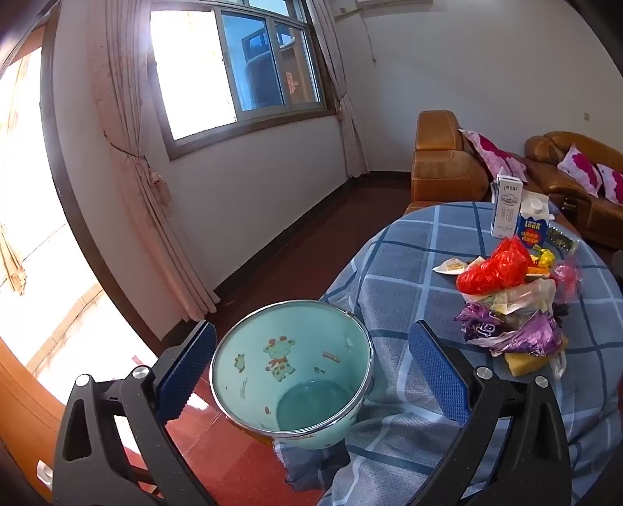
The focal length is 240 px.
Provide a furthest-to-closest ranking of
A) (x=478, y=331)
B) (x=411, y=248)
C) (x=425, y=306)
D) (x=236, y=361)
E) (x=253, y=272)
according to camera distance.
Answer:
(x=253, y=272) → (x=411, y=248) → (x=236, y=361) → (x=425, y=306) → (x=478, y=331)

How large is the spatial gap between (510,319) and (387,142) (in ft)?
8.61

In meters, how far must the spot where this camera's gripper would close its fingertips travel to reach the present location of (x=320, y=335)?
0.29

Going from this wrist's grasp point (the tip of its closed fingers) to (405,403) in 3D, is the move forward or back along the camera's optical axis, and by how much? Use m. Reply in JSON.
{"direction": "forward", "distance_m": 0.088}

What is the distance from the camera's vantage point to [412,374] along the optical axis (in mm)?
222

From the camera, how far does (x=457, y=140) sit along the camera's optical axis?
3.640 ft

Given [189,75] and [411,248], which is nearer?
[411,248]

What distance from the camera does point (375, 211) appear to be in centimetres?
204.8

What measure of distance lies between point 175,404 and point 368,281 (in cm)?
33.4

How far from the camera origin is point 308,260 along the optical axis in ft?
5.28

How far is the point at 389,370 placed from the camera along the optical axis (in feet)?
0.80

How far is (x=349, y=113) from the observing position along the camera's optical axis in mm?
2183

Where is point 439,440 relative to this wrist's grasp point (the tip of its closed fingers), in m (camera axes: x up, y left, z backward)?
(-0.152, -0.130, -0.032)

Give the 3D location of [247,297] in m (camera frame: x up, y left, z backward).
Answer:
(-0.249, 0.382, -1.378)

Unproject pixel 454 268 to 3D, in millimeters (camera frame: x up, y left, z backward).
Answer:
(-19, -215, -316)

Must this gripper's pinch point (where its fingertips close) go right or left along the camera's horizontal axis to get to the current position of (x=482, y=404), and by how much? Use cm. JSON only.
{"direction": "right", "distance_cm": 5.0}

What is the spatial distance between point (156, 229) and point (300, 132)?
1413mm

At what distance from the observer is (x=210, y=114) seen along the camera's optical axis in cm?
113.6

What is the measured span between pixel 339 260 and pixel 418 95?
1.98m

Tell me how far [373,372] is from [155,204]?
3.181 feet

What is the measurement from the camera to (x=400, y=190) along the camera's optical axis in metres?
2.37

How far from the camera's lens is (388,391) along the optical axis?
0.770 feet

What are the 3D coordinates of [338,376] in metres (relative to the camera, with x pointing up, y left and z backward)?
(-0.242, -0.054, -0.439)

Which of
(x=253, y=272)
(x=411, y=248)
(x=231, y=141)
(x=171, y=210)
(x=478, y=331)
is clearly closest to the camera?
(x=478, y=331)

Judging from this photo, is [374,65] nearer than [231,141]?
No

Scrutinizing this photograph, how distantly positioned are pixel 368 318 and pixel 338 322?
6.0 centimetres

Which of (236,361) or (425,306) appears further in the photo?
(236,361)
